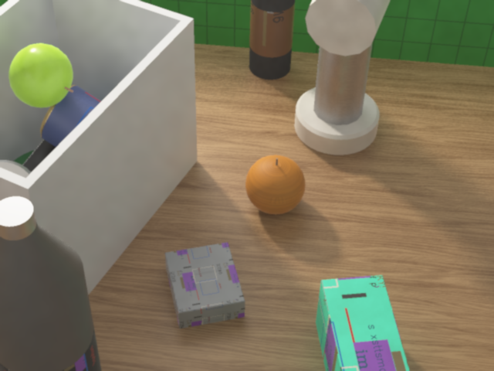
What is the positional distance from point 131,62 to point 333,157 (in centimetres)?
28.9

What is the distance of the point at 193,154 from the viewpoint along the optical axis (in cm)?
113.5

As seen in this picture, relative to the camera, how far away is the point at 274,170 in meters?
1.05

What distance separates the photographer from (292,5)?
1.20m

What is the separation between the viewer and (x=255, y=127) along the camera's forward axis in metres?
1.20

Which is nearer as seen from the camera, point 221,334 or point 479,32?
point 221,334

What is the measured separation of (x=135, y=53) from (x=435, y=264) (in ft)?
1.42

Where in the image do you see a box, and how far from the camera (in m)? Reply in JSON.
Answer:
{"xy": [204, 285], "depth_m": 0.976}

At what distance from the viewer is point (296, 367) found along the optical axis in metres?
0.94

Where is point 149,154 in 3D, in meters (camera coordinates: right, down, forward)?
(-0.111, -0.035, 1.017)

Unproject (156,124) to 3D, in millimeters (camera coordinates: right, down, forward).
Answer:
(-102, -68, 1006)

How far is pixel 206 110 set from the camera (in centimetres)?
122.3

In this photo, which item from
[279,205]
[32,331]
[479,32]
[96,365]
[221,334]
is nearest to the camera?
[32,331]

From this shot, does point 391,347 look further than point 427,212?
No

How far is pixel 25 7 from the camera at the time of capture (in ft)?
3.38

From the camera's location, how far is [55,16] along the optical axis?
3.573 ft

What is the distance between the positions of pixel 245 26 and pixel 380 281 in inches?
28.32

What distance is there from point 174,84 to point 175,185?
15.6cm
